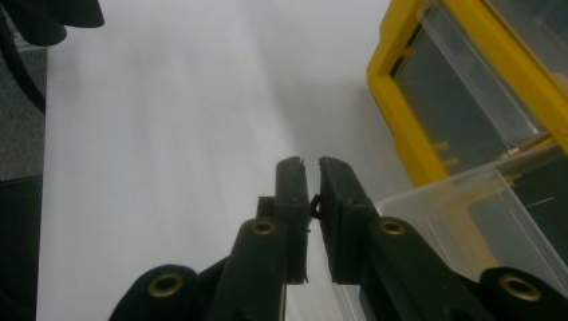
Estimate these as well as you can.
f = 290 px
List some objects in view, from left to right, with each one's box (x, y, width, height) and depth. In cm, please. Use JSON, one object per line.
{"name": "yellow storage organizer", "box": [367, 0, 201, 185], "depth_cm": 20.0}
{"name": "clear plastic container", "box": [393, 3, 155, 171], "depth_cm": 19.8}

